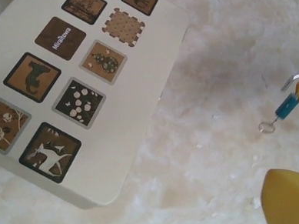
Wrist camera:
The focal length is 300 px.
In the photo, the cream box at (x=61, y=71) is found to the left of the gripper.
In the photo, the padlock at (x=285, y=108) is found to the right of the gripper.
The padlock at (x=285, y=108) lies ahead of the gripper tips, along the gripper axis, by 17.6 cm.
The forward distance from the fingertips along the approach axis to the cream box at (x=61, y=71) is 18.8 cm.
